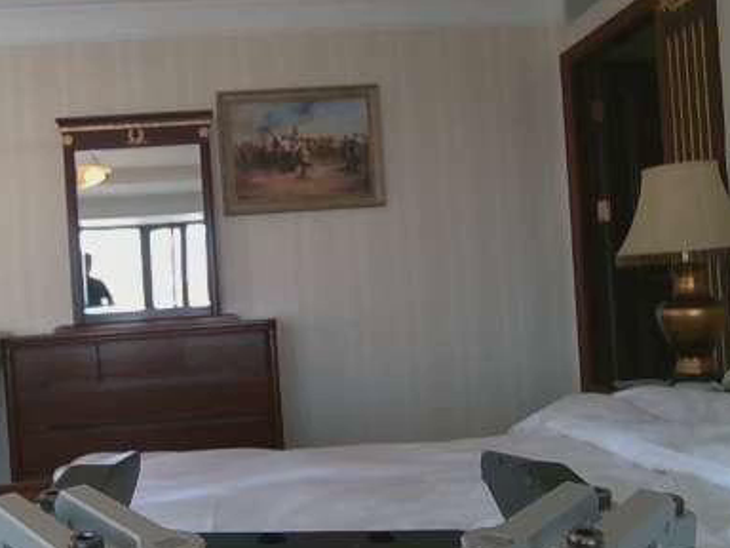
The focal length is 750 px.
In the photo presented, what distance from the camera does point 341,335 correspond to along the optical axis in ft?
12.12

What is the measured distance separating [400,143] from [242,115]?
2.608 ft

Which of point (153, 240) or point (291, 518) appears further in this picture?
point (153, 240)

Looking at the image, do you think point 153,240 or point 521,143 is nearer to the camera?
point 153,240

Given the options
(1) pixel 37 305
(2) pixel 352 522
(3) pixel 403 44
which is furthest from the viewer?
(3) pixel 403 44

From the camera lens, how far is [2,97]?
11.217 feet

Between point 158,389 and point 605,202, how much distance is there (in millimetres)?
2302

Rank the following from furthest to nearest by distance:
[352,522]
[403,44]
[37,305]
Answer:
[403,44] > [37,305] > [352,522]

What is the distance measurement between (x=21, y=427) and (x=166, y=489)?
76.43 inches

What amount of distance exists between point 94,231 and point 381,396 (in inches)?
63.34

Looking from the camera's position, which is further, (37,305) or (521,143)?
(521,143)

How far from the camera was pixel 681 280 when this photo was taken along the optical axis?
8.602 ft

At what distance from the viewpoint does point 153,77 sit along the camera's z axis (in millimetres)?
3565

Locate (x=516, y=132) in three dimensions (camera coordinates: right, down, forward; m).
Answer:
(0.749, -0.712, 3.910)

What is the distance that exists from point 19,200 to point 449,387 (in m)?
2.29

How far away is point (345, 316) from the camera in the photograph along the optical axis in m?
3.70

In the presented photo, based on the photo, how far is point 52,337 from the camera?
2.97 metres

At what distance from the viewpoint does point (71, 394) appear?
116.87 inches

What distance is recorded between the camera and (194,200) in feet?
11.60

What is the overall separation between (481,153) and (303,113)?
92.1cm

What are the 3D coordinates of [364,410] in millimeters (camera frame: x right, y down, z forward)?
(-11, 672, 3701)

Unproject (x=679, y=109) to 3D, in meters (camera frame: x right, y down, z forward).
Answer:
(1.169, -0.615, 2.980)

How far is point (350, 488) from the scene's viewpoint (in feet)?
4.18
